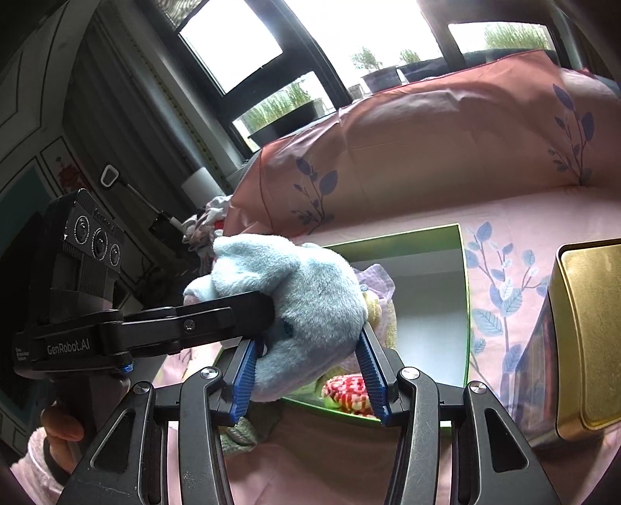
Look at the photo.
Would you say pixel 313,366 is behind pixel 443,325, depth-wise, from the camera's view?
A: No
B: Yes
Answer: A
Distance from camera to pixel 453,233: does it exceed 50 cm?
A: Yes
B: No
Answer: B
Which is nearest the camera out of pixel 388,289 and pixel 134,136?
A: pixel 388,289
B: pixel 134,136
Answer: A
